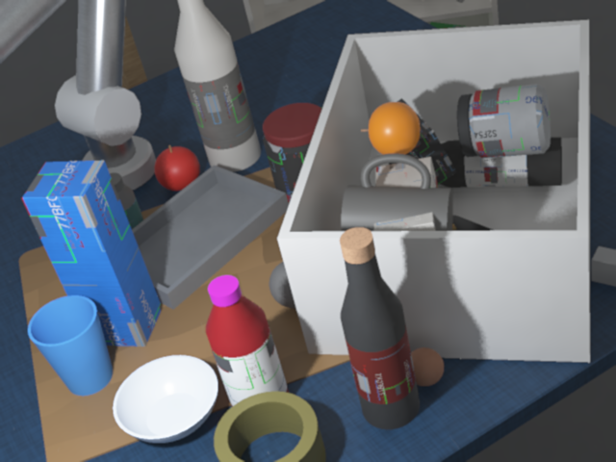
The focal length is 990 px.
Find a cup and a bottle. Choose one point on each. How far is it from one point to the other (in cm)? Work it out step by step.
Cup: at (77, 354), depth: about 106.8 cm
Bottle: at (376, 337), depth: about 92.0 cm
Gap across the image: about 31.3 cm
Depth gap = 106.8 - 92.0 = 14.8 cm
Total distance = sqrt(gap across the image^2 + depth gap^2) = sqrt(31.3^2 + 14.8^2) = 34.6 cm
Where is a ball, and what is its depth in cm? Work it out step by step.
Pixel: (426, 366)
Edge pixels: (425, 348), (431, 384)
Span in pixels = sqrt((431 - 425)^2 + (384 - 348)^2) = 36 px
Physical span: about 3.7 cm
Depth = focal length * physical span / span in pixels = 990 * 3.7 / 36 = 101.8 cm
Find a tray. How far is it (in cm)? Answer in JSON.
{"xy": [204, 230], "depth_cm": 130.3}
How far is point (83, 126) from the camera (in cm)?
134.8
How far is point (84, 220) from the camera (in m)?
1.042
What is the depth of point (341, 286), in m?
1.022
